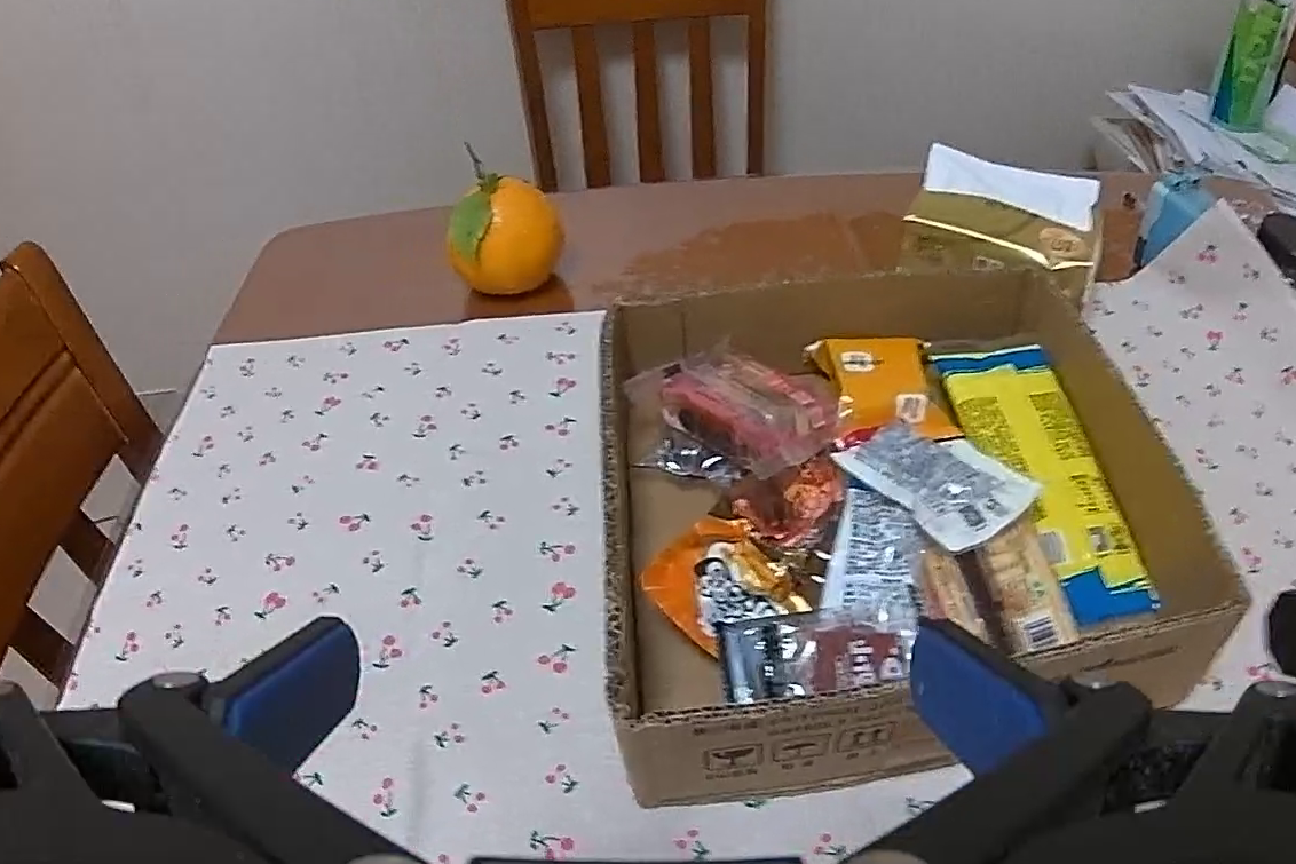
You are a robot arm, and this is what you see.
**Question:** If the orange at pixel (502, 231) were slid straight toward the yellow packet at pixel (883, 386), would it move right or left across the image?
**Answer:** right

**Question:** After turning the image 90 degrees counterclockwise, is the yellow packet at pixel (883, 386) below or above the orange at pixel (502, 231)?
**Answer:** above

